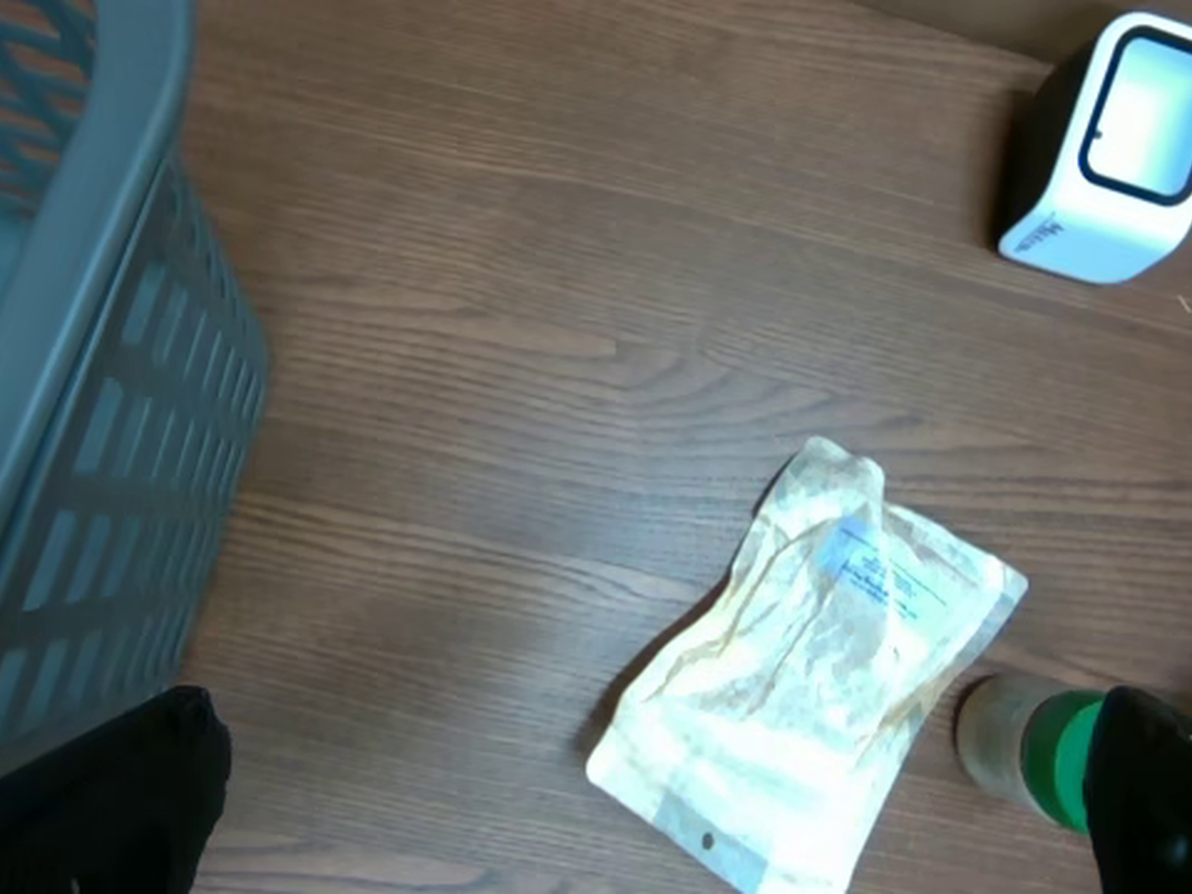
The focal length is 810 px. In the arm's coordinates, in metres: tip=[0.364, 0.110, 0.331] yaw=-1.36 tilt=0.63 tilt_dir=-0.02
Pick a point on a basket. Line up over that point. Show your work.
Basket: at (45, 351)
Where the gripper would land: (509, 612)
Gap right in the picture ≈ -0.102 m
Gap up in the picture ≈ 0.062 m
Picture right, in the arm's axes = (cos(yaw), sin(yaw)) = (cos(-1.36), sin(-1.36)) = (0.209, -0.978)
Picture up, in the arm's axes = (-sin(yaw), cos(yaw)) = (0.978, 0.209)
Move = gap right × picture right + gap up × picture up = -0.102 × (0.209, -0.978) + 0.062 × (0.978, 0.209) = (0.039, 0.113) m
New position = tip + move = (0.364, 0.110) + (0.039, 0.113) = (0.403, 0.223) m
Length of the move = √(0.039² + 0.113²) = 0.120 m
Lined up before moving (within 0.02 m)? 0.120 ≥ 0.02, so no
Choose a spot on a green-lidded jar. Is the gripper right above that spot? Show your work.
Green-lidded jar: at (1026, 718)
Where the gripper would land: (509, 612)
Gap right in the picture ≈ 0.247 m
Gap up in the picture ≈ -0.048 m
Picture right, in the arm's axes = (cos(yaw), sin(yaw)) = (cos(-1.36), sin(-1.36)) = (0.209, -0.978)
Picture up, in the arm's axes = (-sin(yaw), cos(yaw)) = (0.978, 0.209)
Move = gap right × picture right + gap up × picture up = 0.247 × (0.209, -0.978) + (-0.048) × (0.978, 0.209) = (0.005, -0.252) m
New position = tip + move = (0.364, 0.110) + (0.005, -0.252) = (0.369, -0.142) m
Length of the move = √(0.005² + (-0.252)²) = 0.252 m
Lined up (within 0.02 m)? 0.252 ≥ 0.02, so no
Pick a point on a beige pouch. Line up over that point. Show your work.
Beige pouch: at (751, 753)
Where the gripper would land: (509, 612)
Gap right in the picture ≈ 0.122 m
Gap up in the picture ≈ -0.069 m
Picture right, in the arm's axes = (cos(yaw), sin(yaw)) = (cos(-1.36), sin(-1.36)) = (0.209, -0.978)
Picture up, in the arm's axes = (-sin(yaw), cos(yaw)) = (0.978, 0.209)
Move = gap right × picture right + gap up × picture up = 0.122 × (0.209, -0.978) + (-0.069) × (0.978, 0.209) = (-0.042, -0.134) m
New position = tip + move = (0.364, 0.110) + (-0.042, -0.134) = (0.322, -0.024) m
Length of the move = √((-0.042)² + (-0.134)²) = 0.140 m
Lined up before moving (within 0.02 m)? 0.140 ≥ 0.02, so no
